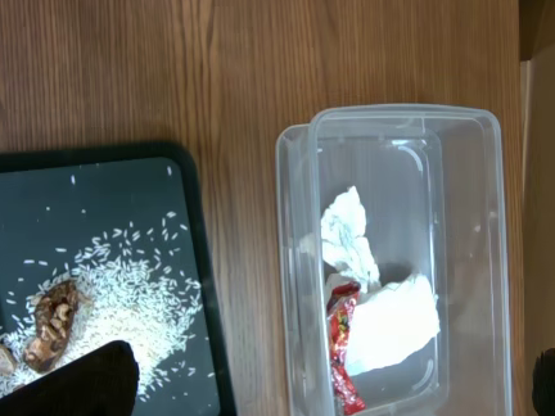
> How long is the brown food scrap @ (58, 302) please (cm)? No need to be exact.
7 cm
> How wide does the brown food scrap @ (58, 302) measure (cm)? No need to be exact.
3 cm
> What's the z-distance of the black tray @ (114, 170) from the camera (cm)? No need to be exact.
35 cm
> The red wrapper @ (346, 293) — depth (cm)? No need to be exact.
38 cm
